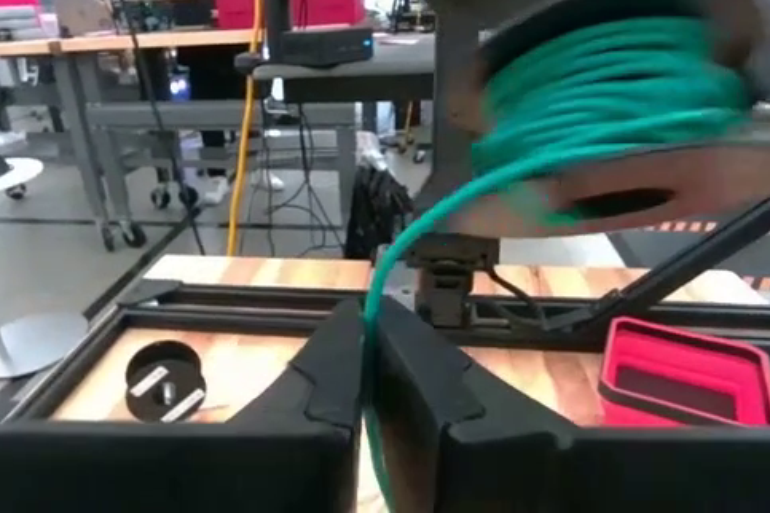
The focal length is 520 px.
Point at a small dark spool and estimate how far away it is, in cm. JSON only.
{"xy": [168, 354], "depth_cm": 45.9}
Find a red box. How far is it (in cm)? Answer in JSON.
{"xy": [681, 378], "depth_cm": 44.9}
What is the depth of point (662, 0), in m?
0.089
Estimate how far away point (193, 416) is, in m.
0.468
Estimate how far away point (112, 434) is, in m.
0.034
